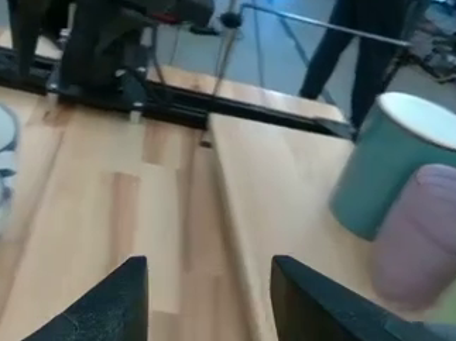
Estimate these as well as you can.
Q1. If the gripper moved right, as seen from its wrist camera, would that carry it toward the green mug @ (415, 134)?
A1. Yes

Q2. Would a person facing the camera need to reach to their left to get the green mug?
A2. Yes

